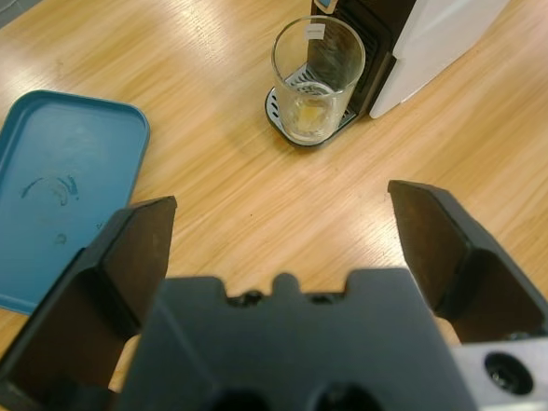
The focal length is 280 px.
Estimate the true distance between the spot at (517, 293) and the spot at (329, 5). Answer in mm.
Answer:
197
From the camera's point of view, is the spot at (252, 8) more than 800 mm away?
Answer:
No
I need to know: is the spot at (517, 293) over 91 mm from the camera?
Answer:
No
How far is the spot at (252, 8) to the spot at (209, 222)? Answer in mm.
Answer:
279
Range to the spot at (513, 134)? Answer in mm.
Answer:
314
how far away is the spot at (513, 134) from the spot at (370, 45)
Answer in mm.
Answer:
222
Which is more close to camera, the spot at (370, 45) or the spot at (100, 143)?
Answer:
spot at (370, 45)
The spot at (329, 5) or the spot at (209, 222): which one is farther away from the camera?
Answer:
spot at (209, 222)
